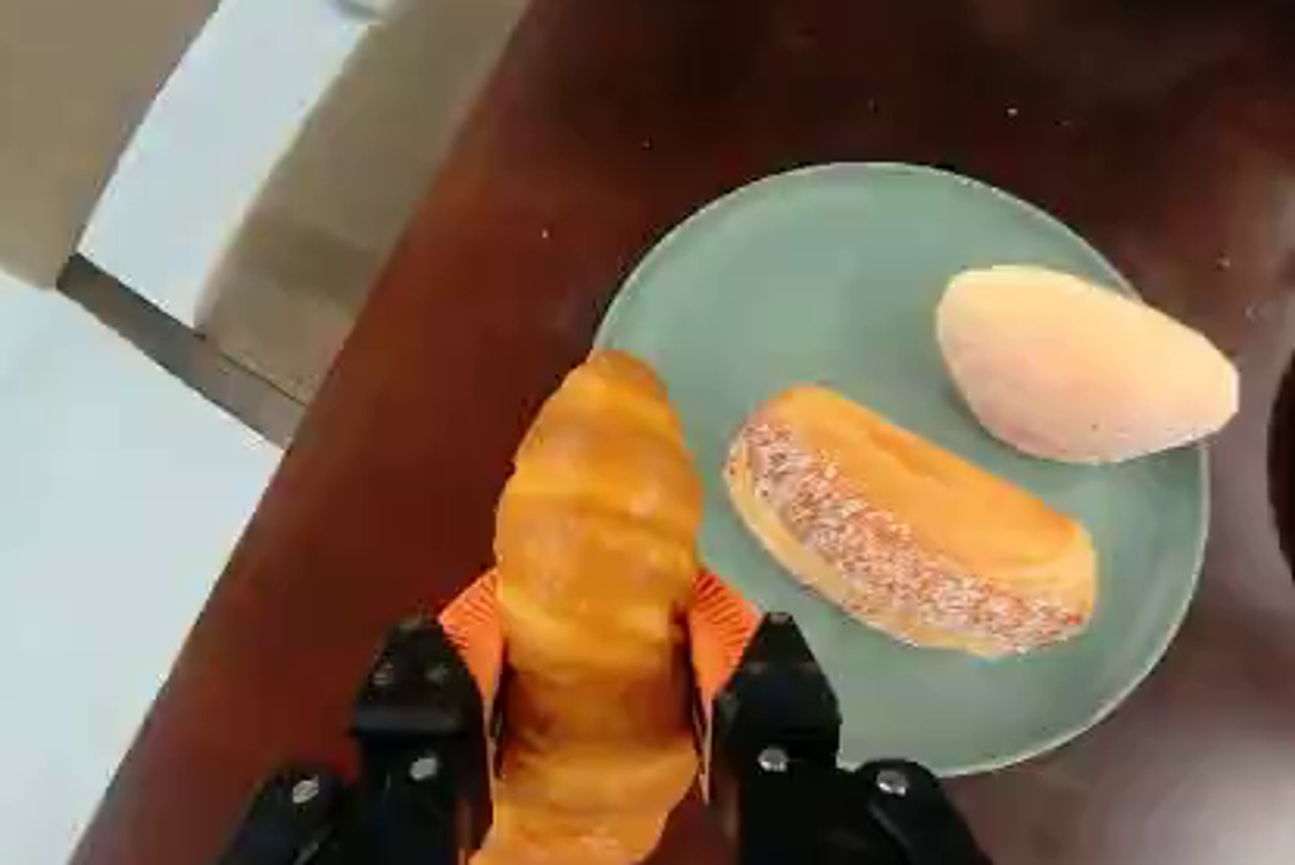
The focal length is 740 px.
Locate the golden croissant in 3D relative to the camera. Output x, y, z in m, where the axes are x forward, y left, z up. (0.159, -0.001, -0.009)
